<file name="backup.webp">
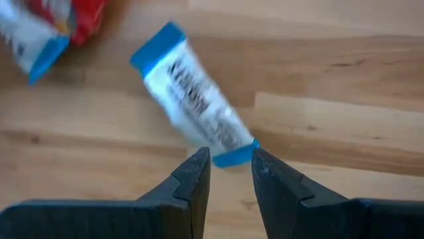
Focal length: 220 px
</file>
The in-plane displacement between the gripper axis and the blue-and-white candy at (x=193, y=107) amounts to 2.2 cm left and 2.2 cm up.
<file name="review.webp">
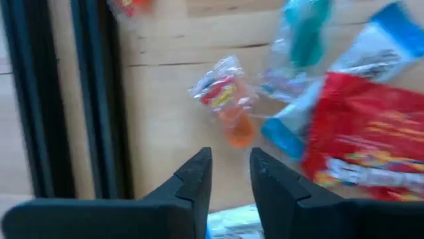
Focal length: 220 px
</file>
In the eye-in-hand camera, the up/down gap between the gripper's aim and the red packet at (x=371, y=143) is 0.3 cm up.
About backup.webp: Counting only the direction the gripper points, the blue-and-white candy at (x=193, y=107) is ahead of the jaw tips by 1.9 cm.
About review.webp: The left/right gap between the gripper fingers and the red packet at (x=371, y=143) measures 7.8 cm right.
